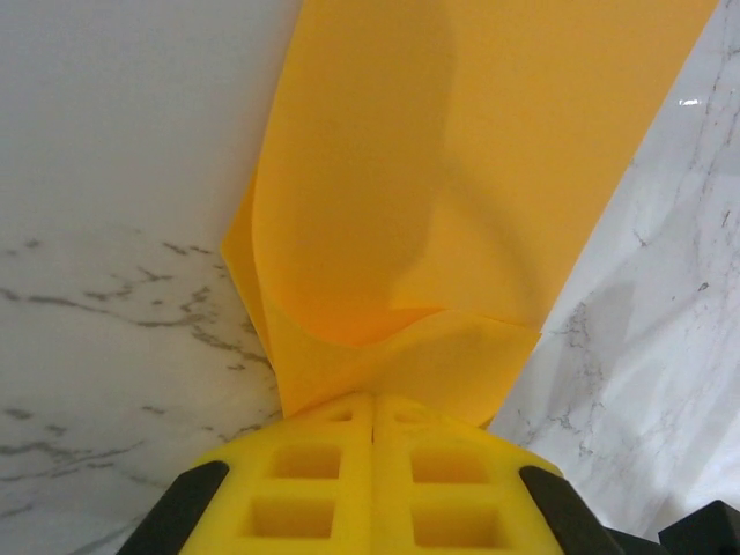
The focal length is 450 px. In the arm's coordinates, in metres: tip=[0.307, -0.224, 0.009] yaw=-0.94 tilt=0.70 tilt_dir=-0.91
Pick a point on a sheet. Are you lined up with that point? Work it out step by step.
Sheet: at (463, 174)
Where the gripper would land if lowered vertically: (373, 416)
Error right in the image ≈ 0.020 m
Error up in the image ≈ 0.048 m
Image right, in the arm's axes = (cos(yaw), sin(yaw)) = (cos(-0.94), sin(-0.94)) = (0.590, -0.808)
Image up, in the arm's axes = (-sin(yaw), cos(yaw)) = (0.808, 0.590)
Move = error right * image right + error up * image up = 0.020 * (0.590, -0.808) + 0.048 * (0.808, 0.590) = (0.051, 0.012) m
New position = tip + move = (0.307, -0.224) + (0.051, 0.012) = (0.358, -0.212) m
Distance to move = sqrt(0.051^2 + 0.012^2) = 0.052 m
Lined up (within 0.02 m)? 0.052 >= 0.02, so no
